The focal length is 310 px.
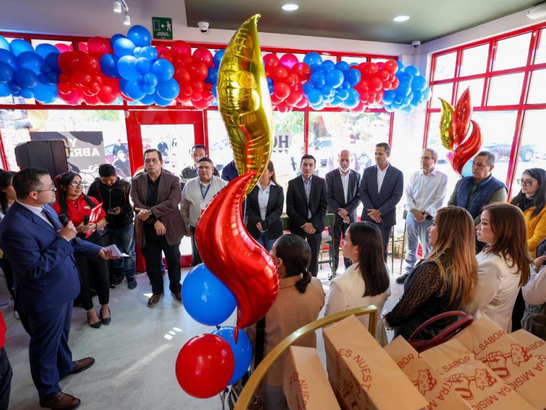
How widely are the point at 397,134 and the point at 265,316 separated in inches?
191

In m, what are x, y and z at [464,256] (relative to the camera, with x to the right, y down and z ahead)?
(0.90, 0.24, 1.43)

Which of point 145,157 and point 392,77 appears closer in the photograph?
point 145,157

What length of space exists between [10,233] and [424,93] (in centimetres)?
479

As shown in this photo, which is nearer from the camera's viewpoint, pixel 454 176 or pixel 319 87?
pixel 319 87

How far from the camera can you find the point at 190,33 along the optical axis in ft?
13.1

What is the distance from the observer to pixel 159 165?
10.4ft

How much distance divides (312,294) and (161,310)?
7.61 ft

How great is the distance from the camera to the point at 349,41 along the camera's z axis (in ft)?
15.5

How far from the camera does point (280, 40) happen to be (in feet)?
14.5

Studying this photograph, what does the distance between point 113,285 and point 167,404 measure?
2.09m

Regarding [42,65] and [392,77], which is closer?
[42,65]

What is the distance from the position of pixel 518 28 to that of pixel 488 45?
48 cm

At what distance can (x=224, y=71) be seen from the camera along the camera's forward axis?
870mm

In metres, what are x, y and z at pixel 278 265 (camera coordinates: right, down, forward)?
(0.03, 0.27, 1.39)

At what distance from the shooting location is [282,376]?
136 centimetres

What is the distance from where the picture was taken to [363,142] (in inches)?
203

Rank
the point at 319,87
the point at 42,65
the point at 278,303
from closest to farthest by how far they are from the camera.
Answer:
the point at 278,303, the point at 42,65, the point at 319,87

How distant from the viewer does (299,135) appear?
190 inches

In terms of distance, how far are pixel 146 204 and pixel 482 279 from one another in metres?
2.92

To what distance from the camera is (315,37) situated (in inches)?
180

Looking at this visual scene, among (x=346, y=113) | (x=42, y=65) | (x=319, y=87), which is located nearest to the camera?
(x=42, y=65)

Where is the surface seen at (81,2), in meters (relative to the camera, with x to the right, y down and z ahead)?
(-2.09, -2.21, 3.46)
